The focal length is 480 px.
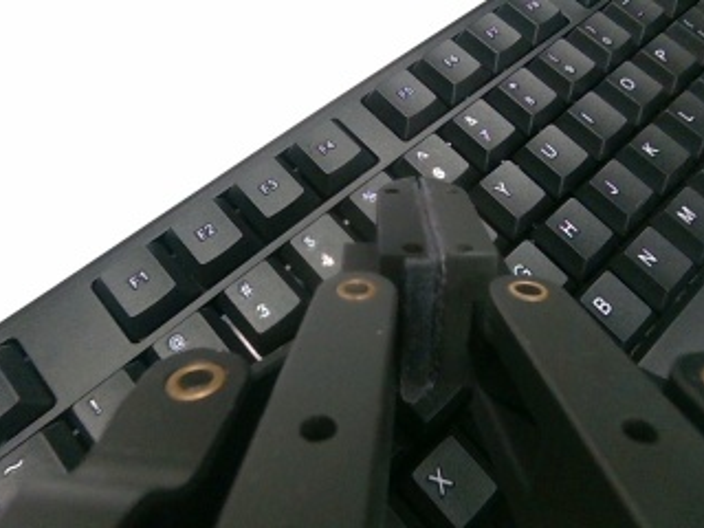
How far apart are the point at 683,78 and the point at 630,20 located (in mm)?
25

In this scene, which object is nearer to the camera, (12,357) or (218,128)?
(12,357)

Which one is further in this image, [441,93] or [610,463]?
[441,93]

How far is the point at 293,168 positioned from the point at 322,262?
3.1cm

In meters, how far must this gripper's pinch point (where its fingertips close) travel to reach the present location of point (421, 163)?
0.03

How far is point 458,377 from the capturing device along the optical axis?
0.09m

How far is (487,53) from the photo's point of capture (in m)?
0.14

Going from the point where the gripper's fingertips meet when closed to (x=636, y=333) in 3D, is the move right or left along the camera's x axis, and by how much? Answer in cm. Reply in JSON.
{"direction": "right", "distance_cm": 5.6}

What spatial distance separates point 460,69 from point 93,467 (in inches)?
5.10

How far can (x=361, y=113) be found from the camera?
0.13 m

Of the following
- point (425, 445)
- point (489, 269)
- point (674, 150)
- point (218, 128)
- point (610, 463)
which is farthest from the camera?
point (218, 128)

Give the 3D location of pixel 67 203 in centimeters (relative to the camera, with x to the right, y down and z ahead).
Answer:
(-8.2, -1.7, 14.2)

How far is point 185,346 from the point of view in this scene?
0.11 m

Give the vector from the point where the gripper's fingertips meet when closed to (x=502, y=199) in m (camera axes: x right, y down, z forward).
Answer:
(0.027, -0.012, 0.013)

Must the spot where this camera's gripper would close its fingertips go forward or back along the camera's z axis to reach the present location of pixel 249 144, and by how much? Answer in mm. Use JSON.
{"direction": "forward", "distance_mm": 45}

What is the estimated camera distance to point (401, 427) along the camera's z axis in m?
0.10

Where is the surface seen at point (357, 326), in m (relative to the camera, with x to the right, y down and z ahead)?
(0.001, 0.009, 0.068)

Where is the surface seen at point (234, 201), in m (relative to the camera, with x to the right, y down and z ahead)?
(-0.030, -0.016, 0.125)

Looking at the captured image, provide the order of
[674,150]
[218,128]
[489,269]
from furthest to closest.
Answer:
[218,128] → [674,150] → [489,269]

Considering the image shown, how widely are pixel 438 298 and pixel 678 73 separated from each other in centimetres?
11.9

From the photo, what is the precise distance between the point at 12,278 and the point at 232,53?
9.7cm

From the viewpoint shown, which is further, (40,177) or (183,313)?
(40,177)

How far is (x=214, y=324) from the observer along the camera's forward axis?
110 mm

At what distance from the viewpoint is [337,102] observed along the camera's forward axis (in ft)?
0.45

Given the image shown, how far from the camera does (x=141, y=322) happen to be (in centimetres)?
11.1

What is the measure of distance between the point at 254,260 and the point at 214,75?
0.265 feet

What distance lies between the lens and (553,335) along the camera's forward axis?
0.07m
